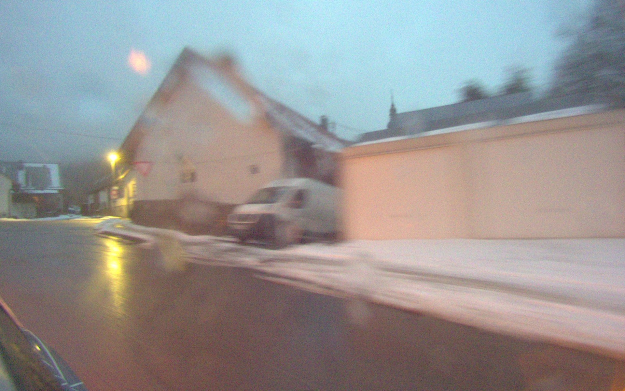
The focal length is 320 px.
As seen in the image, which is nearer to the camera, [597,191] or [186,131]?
[597,191]

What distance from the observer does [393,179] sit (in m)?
7.92

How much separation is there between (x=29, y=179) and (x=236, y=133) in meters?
70.6

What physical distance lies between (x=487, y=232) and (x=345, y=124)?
406 cm

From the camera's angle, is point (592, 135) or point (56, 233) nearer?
point (592, 135)

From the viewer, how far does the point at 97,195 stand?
45.7 metres

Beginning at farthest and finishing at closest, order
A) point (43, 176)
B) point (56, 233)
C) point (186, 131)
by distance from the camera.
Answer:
point (43, 176) > point (186, 131) > point (56, 233)

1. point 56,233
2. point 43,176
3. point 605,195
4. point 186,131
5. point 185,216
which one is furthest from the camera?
point 43,176

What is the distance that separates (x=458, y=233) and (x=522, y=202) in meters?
1.40

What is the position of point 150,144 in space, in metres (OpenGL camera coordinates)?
(-8.95, 2.74, -18.51)

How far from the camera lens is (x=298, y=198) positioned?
10533 mm

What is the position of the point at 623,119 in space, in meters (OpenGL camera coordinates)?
(5.94, 1.37, -6.12)

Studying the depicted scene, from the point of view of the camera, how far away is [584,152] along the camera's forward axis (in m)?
6.37

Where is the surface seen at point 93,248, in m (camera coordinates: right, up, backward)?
(-6.17, -1.52, -9.35)

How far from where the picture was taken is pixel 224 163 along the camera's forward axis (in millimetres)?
16400

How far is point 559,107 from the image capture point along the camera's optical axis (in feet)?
21.7

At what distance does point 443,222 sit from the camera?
741 centimetres

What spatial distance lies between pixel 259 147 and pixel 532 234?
11734mm

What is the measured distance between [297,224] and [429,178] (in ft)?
15.4

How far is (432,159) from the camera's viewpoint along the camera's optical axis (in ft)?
24.8

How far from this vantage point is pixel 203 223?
484 inches

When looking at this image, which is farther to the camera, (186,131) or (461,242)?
(186,131)

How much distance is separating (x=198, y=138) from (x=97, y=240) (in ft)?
24.8
